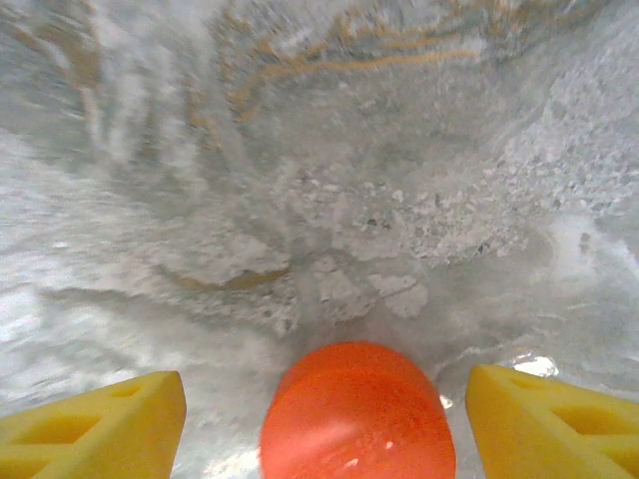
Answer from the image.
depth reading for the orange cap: 10 centimeters.
